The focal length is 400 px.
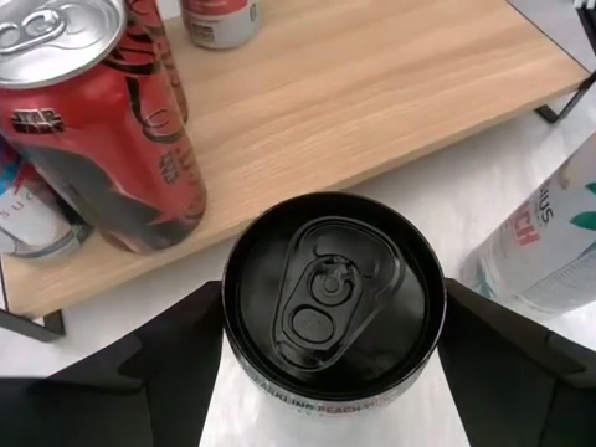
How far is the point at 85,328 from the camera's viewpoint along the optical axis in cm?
24.6

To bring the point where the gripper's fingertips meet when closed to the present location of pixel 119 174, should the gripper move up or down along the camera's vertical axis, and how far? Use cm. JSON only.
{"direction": "up", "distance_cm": 3.9}

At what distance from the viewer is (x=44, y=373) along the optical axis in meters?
0.233

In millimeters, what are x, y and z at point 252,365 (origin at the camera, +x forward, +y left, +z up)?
(91, 10, -33)

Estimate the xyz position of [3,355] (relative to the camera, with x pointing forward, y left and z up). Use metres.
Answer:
(0.237, 0.181, -0.081)

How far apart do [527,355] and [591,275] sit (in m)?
0.132

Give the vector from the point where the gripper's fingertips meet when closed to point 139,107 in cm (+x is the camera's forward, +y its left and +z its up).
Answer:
(2.9, 6.1, 6.1)

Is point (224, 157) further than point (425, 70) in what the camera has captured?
No

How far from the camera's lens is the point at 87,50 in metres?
0.122

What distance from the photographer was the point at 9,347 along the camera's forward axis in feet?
0.785

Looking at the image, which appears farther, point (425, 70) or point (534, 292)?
point (425, 70)

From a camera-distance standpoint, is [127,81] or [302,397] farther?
[127,81]

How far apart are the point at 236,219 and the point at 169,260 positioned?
4.4cm

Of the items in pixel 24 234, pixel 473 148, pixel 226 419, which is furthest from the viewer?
pixel 473 148

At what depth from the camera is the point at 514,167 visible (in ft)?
1.007

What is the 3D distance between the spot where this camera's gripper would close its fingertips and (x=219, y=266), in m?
0.167

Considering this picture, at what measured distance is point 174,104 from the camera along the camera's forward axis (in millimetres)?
163

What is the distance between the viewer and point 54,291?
0.208 meters

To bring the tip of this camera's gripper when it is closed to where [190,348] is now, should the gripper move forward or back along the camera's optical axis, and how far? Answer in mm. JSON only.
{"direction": "back", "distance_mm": 32}

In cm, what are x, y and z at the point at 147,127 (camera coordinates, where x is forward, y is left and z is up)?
(14.6, 5.6, 3.5)

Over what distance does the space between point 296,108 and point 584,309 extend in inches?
8.86

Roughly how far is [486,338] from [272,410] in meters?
0.179

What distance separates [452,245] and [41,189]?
0.245 m

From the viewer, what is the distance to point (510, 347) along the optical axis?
71 mm

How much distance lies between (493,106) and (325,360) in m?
0.246

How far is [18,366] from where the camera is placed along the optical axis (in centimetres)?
23.4

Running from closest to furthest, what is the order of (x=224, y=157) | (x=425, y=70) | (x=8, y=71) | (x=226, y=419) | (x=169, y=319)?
(x=169, y=319)
(x=8, y=71)
(x=226, y=419)
(x=224, y=157)
(x=425, y=70)
